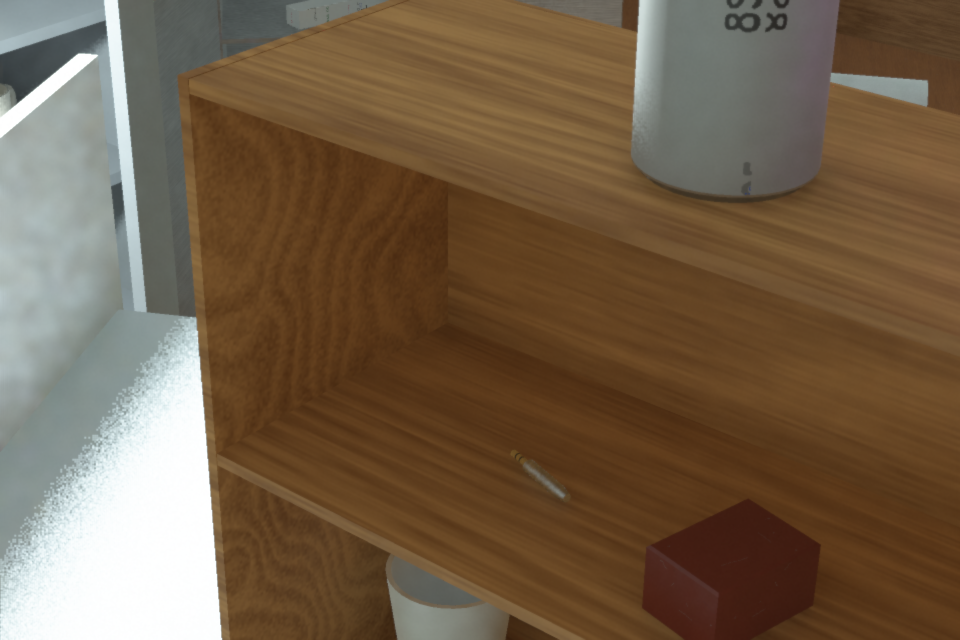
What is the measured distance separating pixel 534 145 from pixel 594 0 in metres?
2.423

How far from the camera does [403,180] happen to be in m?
0.901

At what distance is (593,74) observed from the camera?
2.518 ft

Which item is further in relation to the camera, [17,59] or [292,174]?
[17,59]

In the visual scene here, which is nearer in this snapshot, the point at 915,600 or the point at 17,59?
the point at 915,600

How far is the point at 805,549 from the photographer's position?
0.726m

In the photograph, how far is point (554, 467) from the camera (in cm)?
84.3

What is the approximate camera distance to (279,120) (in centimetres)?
72.8

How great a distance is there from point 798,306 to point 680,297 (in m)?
0.068

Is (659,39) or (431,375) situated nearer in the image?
(659,39)

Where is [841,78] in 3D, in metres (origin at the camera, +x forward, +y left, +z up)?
(0.963, -0.204, 0.136)

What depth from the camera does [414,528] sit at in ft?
2.611

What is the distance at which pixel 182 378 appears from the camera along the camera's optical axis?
170.6 centimetres

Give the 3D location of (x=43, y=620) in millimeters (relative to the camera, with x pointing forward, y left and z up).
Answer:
(1367, 350, -241)

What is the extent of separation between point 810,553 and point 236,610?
326mm

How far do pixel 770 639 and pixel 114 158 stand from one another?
1.808 m

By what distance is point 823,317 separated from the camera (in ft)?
2.647

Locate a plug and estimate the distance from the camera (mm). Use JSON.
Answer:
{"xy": [542, 477], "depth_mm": 824}
